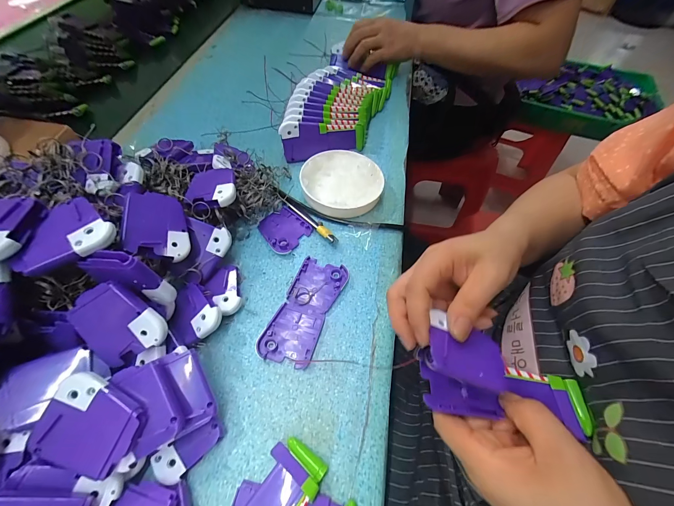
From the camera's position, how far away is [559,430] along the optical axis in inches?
6.98

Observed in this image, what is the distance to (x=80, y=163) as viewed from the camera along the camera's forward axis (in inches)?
10.33

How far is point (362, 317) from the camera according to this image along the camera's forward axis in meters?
0.300

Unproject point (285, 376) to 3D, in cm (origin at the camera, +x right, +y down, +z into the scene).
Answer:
(-4.8, 11.4, 26.6)

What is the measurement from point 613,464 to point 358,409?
171 mm

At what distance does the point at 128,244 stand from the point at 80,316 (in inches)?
2.47

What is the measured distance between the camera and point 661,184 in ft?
0.725

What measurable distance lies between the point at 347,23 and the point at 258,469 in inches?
35.00

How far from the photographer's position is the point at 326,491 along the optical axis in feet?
0.725

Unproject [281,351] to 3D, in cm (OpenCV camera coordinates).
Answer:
(-5.3, 9.5, 27.6)

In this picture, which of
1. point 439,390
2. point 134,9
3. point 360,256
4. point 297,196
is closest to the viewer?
point 439,390

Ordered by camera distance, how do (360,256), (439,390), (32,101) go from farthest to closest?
(32,101) → (360,256) → (439,390)

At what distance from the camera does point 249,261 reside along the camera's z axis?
330 millimetres

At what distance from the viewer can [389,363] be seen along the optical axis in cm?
27.6

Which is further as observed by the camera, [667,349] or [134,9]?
[134,9]

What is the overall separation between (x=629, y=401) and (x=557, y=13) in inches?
22.22

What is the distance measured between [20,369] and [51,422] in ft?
0.168

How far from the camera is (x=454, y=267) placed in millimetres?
231

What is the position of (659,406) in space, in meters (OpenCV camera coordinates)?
(0.195, 0.093, 0.173)

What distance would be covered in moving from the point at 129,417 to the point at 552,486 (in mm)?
267

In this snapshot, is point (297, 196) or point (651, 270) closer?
point (651, 270)

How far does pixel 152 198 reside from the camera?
10.40 inches

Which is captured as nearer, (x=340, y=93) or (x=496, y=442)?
(x=496, y=442)
